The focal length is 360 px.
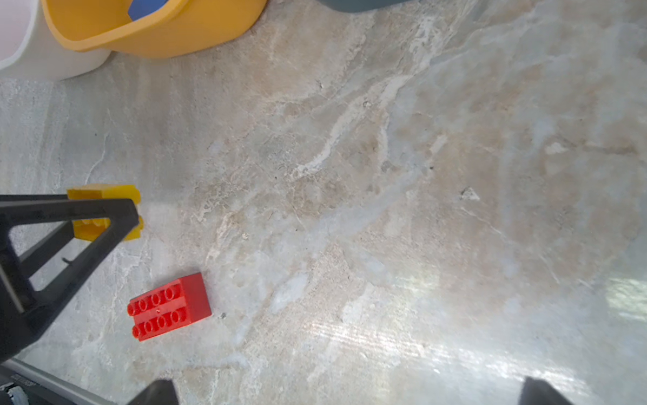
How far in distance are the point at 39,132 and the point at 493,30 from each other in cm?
44.5

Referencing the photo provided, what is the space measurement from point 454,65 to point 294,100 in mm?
101

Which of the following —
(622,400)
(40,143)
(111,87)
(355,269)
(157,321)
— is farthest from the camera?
(40,143)

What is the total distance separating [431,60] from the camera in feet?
0.614

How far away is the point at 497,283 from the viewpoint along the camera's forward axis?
0.176 meters

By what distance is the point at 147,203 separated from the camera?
12.36 inches

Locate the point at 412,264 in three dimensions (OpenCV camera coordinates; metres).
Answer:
(0.049, 0.032, 0.198)

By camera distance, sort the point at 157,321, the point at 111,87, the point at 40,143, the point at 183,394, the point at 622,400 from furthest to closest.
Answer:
1. the point at 40,143
2. the point at 111,87
3. the point at 183,394
4. the point at 157,321
5. the point at 622,400

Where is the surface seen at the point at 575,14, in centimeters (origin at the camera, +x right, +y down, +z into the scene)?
(11.3, -7.9, 15.3)

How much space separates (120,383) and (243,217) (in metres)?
0.206

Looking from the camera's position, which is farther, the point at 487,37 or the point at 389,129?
the point at 389,129

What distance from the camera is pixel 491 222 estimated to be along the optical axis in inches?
6.92

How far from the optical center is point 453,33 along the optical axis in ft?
0.593

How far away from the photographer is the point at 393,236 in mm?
203

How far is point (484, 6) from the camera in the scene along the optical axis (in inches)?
6.77

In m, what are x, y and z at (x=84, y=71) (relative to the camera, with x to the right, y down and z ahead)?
(-0.211, -0.110, 0.338)

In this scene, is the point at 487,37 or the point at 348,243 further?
the point at 348,243

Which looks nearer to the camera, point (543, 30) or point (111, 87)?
point (543, 30)

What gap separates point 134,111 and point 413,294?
26.7 cm

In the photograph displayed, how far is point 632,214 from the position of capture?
14.6 centimetres

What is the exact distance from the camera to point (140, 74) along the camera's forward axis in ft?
1.027

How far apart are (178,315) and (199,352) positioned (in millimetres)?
41

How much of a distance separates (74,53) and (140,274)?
0.175m
